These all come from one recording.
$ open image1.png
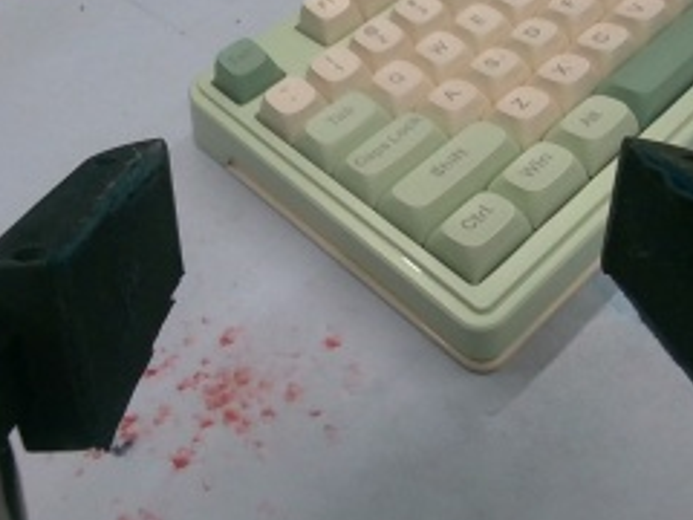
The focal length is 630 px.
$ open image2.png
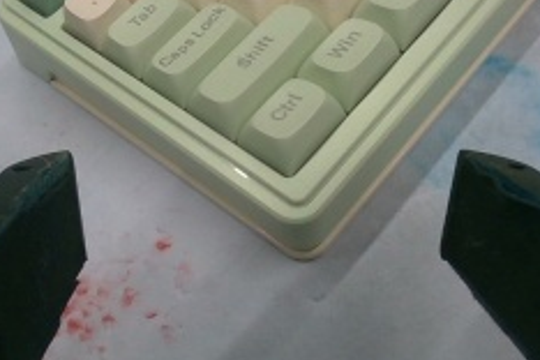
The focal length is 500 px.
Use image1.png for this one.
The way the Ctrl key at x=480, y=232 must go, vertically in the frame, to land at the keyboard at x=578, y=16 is up.
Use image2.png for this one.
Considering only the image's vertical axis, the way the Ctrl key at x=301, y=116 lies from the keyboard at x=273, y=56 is down.
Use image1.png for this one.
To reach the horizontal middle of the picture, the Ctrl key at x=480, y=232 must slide left.
